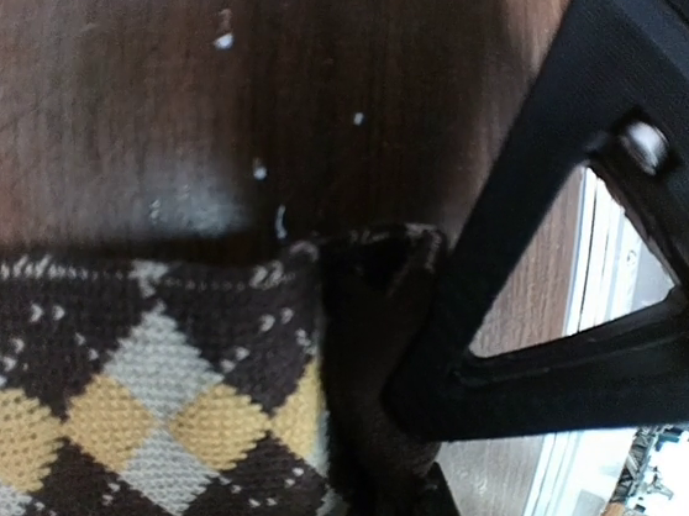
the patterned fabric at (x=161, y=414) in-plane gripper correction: left 32 millimeters, up 50 millimeters
